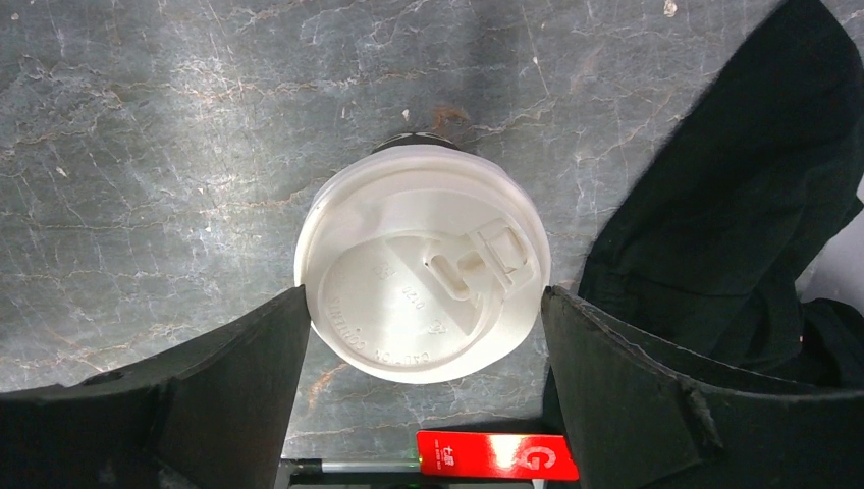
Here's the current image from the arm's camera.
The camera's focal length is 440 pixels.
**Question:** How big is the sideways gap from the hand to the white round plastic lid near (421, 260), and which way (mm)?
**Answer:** 1 mm to the left

